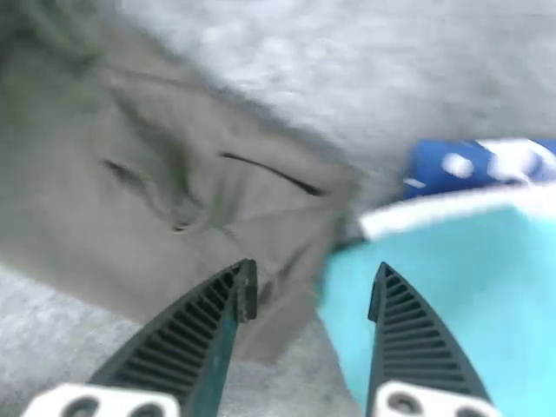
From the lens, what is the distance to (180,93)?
20.5 centimetres

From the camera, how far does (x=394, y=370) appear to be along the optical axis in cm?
8.4

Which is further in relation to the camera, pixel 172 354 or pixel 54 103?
pixel 54 103

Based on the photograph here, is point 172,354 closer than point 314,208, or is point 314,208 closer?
point 172,354

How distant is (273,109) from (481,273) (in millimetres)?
130

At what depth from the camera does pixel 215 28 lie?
199 mm

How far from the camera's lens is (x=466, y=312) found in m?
0.176

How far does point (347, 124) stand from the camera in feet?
0.713

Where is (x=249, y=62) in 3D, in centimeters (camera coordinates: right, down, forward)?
(-1.9, -7.6, 20.4)

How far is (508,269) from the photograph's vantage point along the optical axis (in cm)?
17.0

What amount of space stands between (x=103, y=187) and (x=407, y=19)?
18.4 cm

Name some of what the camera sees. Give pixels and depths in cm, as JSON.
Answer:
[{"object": "teal shirt", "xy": [434, 287], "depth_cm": 18.2}, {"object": "blue garment", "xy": [486, 166], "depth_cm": 20.6}]

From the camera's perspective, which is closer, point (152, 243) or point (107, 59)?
point (107, 59)

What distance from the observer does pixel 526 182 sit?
205mm

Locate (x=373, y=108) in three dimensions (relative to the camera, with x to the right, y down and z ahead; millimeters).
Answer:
(48, -56, 217)

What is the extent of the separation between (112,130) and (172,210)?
52 millimetres

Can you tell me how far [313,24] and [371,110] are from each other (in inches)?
2.14

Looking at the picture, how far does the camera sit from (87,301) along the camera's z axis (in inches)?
8.92
